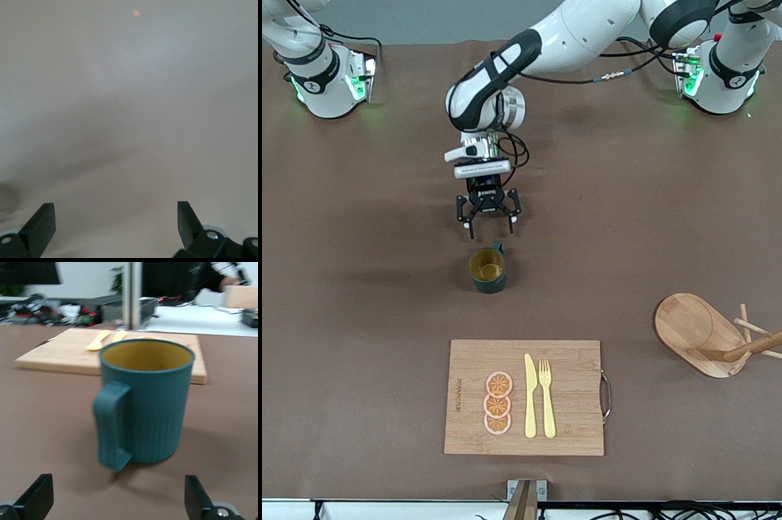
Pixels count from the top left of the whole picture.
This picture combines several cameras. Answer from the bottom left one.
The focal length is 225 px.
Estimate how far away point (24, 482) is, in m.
0.192
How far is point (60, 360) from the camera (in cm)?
39.1
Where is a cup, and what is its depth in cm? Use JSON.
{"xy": [142, 401], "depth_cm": 17.1}
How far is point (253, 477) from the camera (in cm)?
19.9
